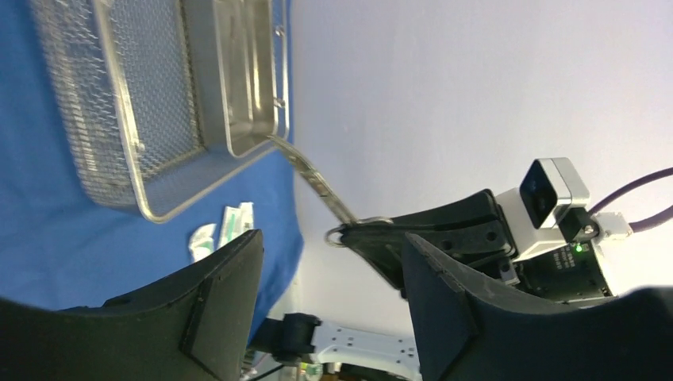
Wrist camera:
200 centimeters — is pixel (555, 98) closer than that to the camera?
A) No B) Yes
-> B
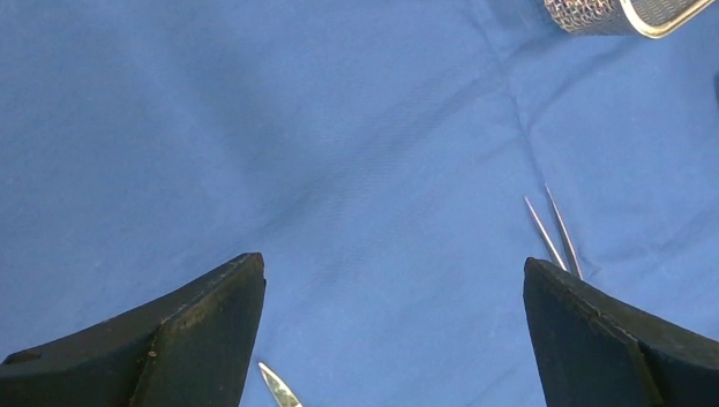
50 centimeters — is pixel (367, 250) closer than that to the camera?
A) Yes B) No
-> A
